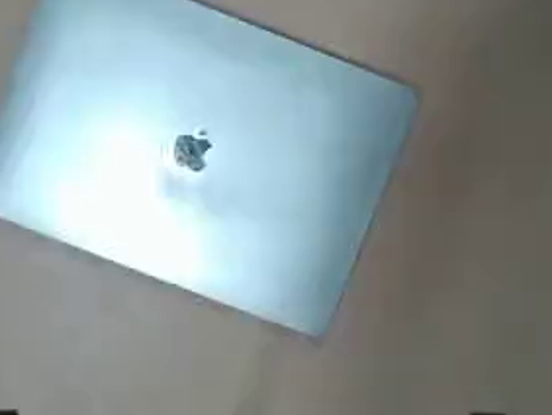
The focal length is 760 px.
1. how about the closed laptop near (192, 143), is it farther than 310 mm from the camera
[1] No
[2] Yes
[2]
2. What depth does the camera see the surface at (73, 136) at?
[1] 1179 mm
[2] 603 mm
[2]
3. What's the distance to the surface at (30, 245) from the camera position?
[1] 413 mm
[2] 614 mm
[2]
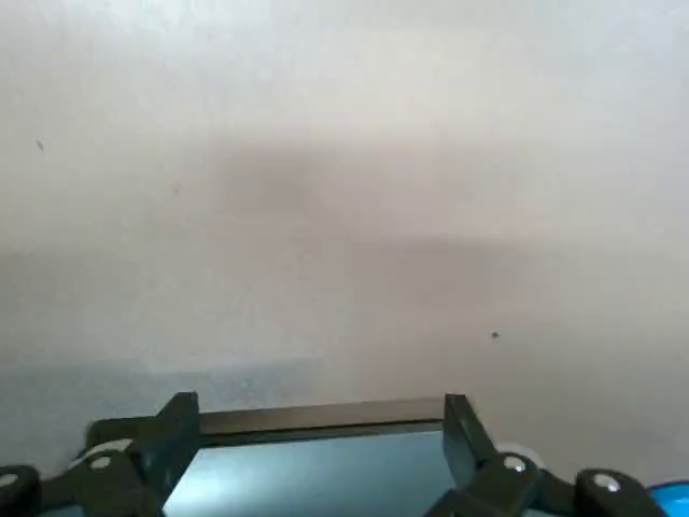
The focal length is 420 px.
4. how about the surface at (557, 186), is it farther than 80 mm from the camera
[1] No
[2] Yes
[2]
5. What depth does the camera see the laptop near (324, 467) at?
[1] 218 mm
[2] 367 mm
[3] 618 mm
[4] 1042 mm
[1]
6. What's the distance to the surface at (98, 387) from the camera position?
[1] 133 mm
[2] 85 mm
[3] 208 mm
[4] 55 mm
[3]
